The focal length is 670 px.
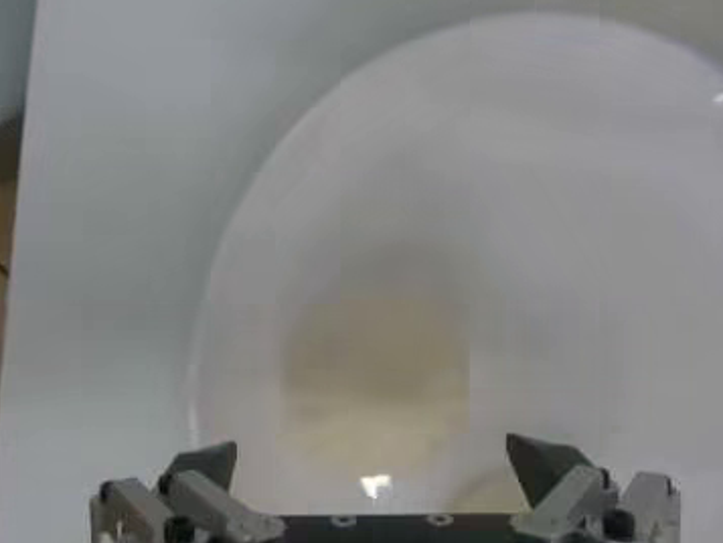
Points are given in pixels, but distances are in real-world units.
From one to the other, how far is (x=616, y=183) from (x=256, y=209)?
0.546ft

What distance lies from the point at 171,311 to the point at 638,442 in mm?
227

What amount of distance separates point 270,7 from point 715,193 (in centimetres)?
21.8

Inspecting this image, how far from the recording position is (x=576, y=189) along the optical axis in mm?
308

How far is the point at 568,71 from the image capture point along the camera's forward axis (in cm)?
28.9

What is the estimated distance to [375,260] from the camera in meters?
0.292

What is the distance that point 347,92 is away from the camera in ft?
0.869

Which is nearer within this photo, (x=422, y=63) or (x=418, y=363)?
(x=422, y=63)

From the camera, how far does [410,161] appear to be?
28.7 centimetres

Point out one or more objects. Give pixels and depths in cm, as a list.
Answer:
- baozi [377,365]: 29.5 cm

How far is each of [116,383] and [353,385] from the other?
10.2 centimetres

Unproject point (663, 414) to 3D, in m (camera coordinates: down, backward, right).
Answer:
(0.069, -0.320, 0.145)

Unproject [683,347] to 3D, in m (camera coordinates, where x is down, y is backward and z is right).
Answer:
(0.037, -0.321, 0.154)

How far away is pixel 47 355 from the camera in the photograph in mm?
274

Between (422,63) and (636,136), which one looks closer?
(422,63)

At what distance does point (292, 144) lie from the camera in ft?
0.864

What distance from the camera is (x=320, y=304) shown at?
0.287 meters

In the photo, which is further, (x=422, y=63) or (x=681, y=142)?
(x=681, y=142)
